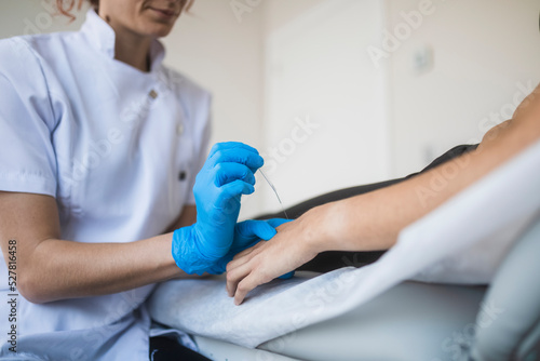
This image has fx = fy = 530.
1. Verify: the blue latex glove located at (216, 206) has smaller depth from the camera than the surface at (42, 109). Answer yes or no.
yes
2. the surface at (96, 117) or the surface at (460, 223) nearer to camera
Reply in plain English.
Should be the surface at (460, 223).
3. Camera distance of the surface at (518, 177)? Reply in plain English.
The camera is 375 mm from the surface at (518, 177).
